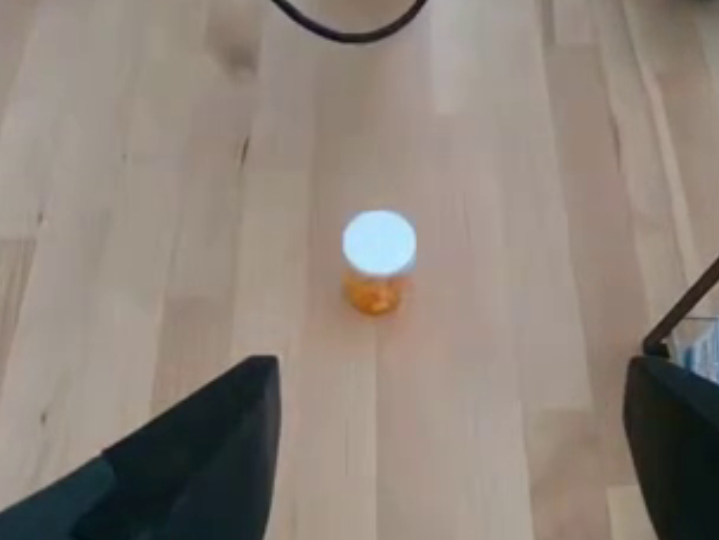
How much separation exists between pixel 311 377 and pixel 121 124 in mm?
251

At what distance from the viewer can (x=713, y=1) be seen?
680 mm

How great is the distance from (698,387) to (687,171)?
549mm

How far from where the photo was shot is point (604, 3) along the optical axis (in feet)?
2.208

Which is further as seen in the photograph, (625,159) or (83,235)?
(625,159)

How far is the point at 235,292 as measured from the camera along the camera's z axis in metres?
0.525

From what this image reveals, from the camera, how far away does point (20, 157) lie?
0.570 metres

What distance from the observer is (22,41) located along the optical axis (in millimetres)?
625

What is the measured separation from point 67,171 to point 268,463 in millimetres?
518

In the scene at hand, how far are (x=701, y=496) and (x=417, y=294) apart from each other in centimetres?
44.7

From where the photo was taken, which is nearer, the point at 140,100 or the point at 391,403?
the point at 391,403

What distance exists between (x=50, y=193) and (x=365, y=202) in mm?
227

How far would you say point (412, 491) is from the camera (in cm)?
46.7

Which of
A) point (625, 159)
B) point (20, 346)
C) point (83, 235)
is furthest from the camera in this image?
point (625, 159)

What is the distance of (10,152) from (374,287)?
30.0cm

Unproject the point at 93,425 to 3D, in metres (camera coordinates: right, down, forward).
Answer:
(-0.164, 0.095, 0.479)

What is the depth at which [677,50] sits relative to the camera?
648mm

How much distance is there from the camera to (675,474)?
0.291 feet

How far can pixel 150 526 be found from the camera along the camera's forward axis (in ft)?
0.205

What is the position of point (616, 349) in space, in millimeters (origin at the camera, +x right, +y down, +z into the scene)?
(173, 53, 516)

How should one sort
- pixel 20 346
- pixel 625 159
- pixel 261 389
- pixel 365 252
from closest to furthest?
1. pixel 261 389
2. pixel 365 252
3. pixel 20 346
4. pixel 625 159

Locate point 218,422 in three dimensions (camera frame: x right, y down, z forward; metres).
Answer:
(-0.015, 0.016, 0.081)
